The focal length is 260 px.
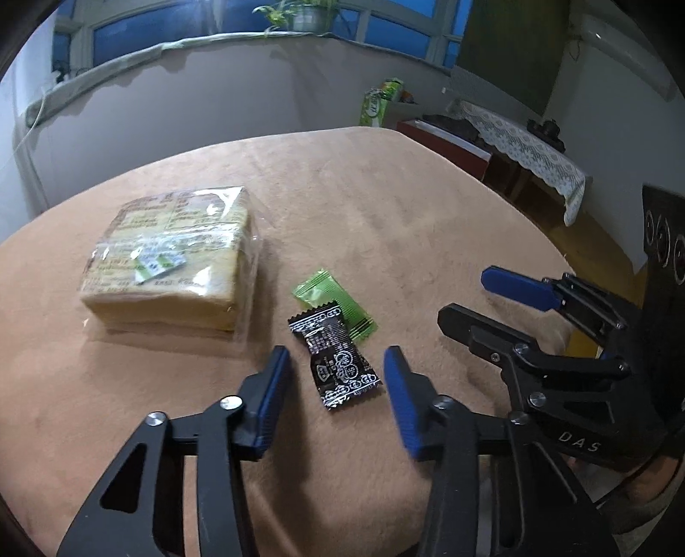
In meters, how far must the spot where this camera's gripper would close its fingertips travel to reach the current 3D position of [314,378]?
0.018

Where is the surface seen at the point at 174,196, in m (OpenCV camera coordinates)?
(-0.104, -0.057, 0.138)

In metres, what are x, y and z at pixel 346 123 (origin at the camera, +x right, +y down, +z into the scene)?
(0.034, -0.576, 0.811)

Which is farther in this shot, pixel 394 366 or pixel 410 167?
pixel 410 167

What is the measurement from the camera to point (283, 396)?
0.100 metres

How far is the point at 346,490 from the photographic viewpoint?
0.292 feet

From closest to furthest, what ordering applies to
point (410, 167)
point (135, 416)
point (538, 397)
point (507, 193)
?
point (538, 397) → point (135, 416) → point (410, 167) → point (507, 193)

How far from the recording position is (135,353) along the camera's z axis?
11.0cm

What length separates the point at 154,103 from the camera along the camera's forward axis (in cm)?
42.2

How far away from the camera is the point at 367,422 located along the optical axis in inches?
4.38

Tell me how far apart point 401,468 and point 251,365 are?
88mm

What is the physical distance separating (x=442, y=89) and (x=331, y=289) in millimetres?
1201

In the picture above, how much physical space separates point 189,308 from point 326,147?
28.1 cm

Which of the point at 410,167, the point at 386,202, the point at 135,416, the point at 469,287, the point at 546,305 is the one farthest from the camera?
the point at 410,167

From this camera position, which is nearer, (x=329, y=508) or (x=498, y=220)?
(x=329, y=508)

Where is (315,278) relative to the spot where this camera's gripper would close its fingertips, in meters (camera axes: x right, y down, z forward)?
(-0.013, -0.039, 0.028)

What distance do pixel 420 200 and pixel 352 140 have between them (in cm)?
16.3

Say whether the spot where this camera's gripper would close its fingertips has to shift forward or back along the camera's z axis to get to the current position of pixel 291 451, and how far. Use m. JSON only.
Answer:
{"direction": "back", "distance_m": 0.033}

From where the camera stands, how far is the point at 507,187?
1.162 m

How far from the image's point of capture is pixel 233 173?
24.0 cm

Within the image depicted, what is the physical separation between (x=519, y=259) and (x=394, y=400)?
8.06 inches

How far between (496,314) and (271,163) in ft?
0.860

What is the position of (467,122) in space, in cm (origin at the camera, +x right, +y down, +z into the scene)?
(58.0, -72.6, 90.4)

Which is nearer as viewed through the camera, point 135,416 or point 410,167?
point 135,416

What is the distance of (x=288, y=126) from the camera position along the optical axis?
0.707 m

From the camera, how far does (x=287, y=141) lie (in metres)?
0.309

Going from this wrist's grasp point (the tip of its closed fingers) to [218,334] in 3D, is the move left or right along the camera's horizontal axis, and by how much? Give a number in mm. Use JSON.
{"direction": "left", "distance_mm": 63}
